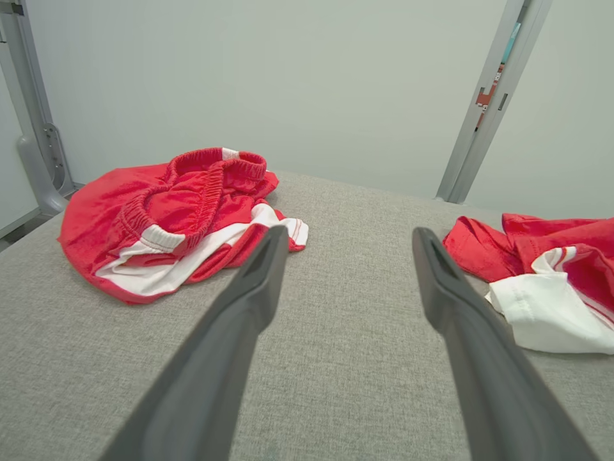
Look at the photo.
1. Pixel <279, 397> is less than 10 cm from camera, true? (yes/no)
no
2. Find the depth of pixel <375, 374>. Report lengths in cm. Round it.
20 cm
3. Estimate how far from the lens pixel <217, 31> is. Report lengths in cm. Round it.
63 cm
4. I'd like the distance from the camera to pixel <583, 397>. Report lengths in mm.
194 mm
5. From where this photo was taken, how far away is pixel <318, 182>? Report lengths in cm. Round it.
43 cm
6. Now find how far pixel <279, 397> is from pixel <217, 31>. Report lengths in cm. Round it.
68 cm
